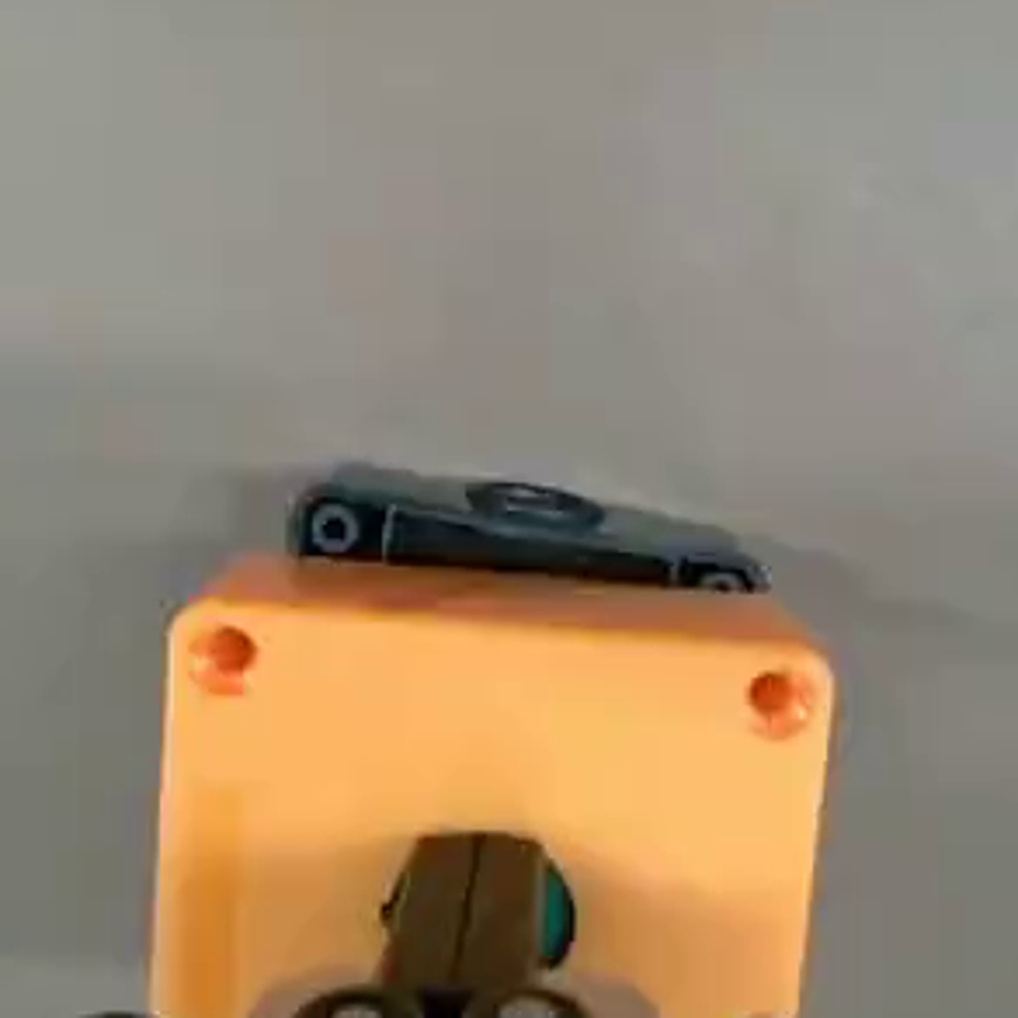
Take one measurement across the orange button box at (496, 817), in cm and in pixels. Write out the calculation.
True span ≈ 7.6 cm
Endpoints: (161, 799), (817, 836)
Span in the image = sqrt((817 - 161)^2 + (836 - 799)^2) = 657 px
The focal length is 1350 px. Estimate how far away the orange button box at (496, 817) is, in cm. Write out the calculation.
Depth = focal length * true span / span in the image = 1350 * 7.6 / 657 = 15.6 cm
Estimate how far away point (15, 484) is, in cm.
22.5
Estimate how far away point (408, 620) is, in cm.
15.3
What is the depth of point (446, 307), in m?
0.224
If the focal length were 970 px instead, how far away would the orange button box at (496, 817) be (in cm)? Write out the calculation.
Depth = focal length * true span / span in the image = 970 * 7.6 / 657 = 11.2 cm
